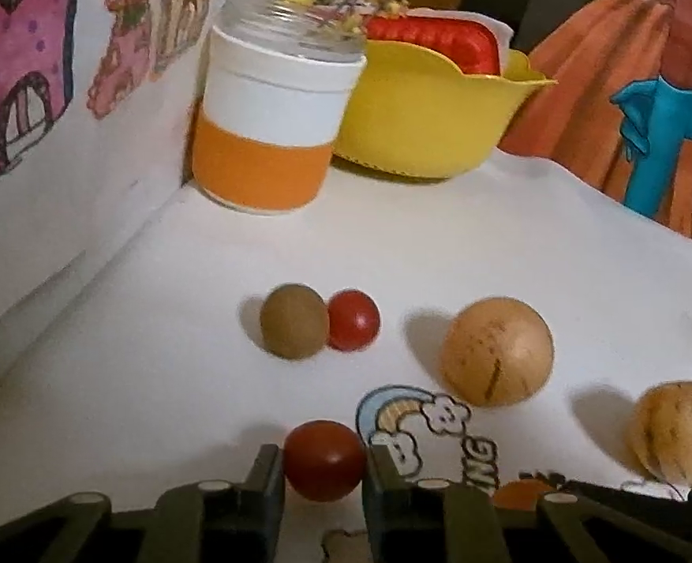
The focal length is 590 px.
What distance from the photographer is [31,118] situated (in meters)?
0.139

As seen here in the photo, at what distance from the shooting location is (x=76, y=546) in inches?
2.97

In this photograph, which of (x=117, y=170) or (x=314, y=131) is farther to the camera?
(x=314, y=131)

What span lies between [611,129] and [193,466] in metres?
0.780

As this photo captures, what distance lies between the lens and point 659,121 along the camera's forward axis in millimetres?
741

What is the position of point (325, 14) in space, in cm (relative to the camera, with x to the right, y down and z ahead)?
(-1.1, -15.3, 31.1)

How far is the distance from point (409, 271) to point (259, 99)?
119mm

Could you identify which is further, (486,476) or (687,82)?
(687,82)

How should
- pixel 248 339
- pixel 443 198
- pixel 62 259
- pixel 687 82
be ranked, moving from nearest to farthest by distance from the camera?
pixel 62 259
pixel 248 339
pixel 443 198
pixel 687 82

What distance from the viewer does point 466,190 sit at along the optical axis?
1.438ft

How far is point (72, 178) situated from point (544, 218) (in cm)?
36.0

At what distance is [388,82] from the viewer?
339mm

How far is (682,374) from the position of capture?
0.301m

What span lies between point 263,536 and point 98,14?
0.148m

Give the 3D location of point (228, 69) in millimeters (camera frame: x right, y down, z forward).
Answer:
(-58, -107, 276)

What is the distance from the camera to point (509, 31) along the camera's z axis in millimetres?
354

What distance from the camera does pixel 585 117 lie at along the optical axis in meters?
0.756

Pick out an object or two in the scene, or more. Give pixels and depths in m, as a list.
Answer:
- red tomato (323, 459): 0.148 m
